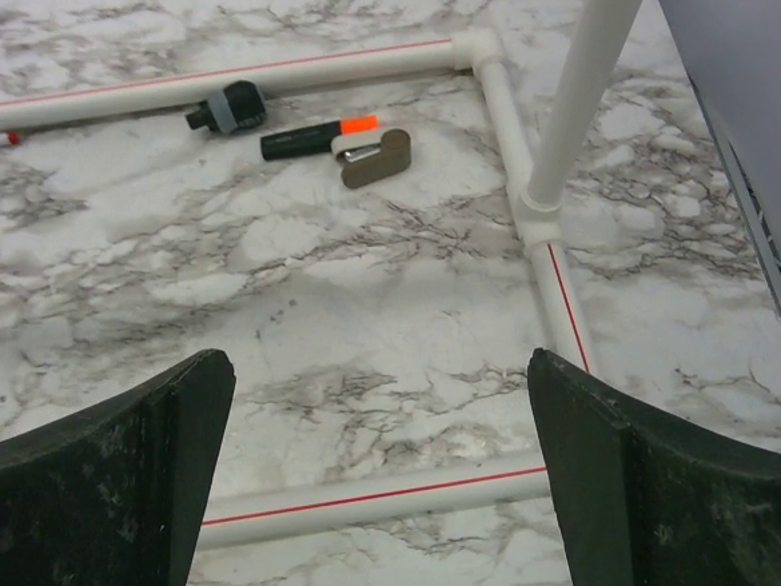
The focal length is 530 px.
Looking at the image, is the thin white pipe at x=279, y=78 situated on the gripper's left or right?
left
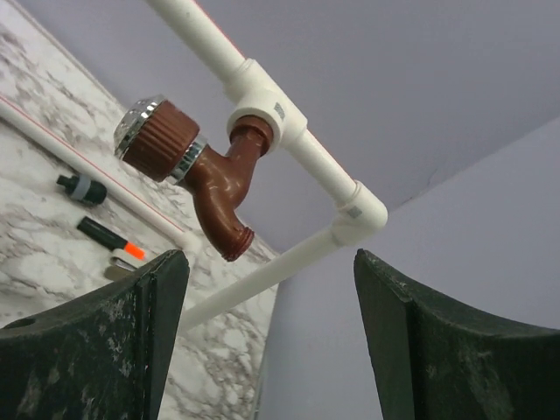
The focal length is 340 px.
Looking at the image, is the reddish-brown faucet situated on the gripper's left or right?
left
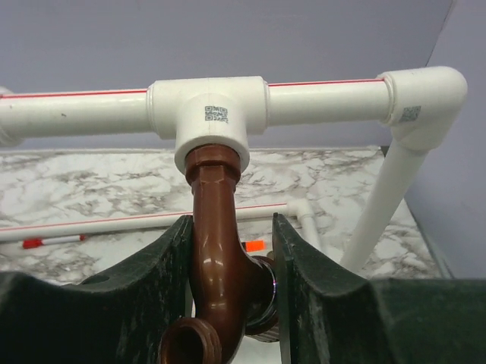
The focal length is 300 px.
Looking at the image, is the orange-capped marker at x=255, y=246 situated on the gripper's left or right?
right
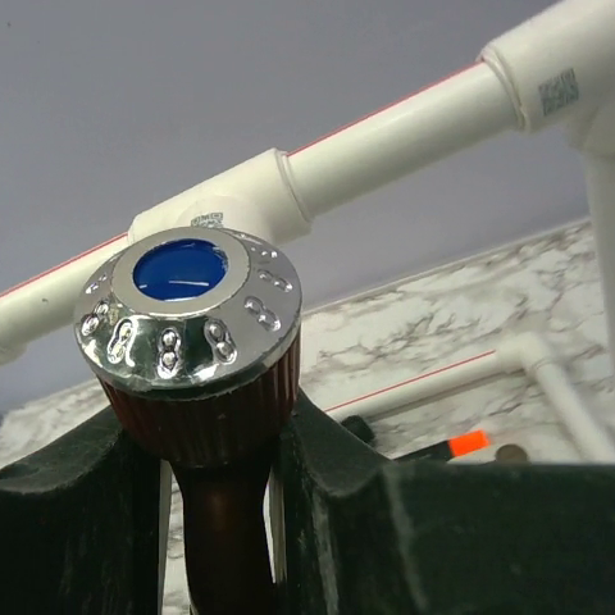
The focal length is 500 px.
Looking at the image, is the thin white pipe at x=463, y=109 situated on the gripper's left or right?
right
